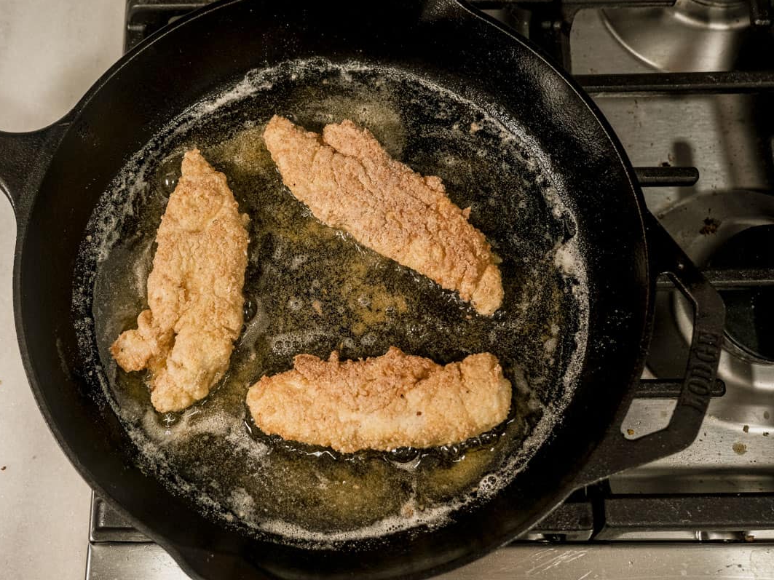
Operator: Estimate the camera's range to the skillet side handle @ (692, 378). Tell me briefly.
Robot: About 444 millimeters.
